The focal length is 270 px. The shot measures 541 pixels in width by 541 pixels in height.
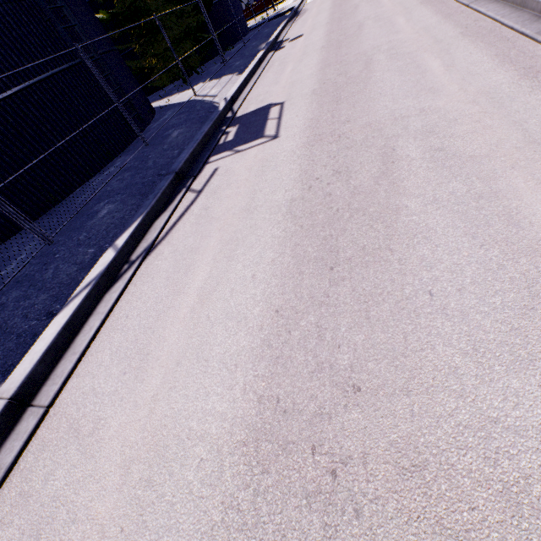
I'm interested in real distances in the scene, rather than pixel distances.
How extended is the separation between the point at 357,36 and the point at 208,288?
425 inches

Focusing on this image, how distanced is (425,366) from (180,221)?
14.9ft

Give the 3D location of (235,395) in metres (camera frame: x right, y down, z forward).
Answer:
(-0.31, 1.12, 2.43)

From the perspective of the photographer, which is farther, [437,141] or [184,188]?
[184,188]

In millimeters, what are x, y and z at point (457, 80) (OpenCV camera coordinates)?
(3218, -3261, 4648)

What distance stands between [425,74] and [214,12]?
24737mm

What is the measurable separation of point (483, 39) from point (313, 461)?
7.89m

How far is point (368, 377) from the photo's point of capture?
82.9 inches

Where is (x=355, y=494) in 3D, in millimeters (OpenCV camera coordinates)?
(532, 1400, 1693)

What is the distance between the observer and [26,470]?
9.02 feet

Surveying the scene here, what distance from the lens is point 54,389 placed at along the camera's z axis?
3.28 m

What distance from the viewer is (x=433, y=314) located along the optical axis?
2230 millimetres

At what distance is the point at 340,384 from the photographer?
215 cm

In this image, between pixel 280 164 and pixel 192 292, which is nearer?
pixel 192 292

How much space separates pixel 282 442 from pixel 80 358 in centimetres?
300

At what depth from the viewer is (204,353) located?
287cm

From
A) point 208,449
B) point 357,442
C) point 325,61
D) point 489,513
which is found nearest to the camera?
point 489,513

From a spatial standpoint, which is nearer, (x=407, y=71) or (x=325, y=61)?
(x=407, y=71)

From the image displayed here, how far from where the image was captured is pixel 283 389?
2.30 meters

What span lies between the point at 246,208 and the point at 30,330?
4.34 metres

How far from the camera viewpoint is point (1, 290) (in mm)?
6016

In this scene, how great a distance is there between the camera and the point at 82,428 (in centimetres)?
283

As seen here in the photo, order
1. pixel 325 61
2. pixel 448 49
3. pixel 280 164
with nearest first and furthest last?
pixel 280 164
pixel 448 49
pixel 325 61
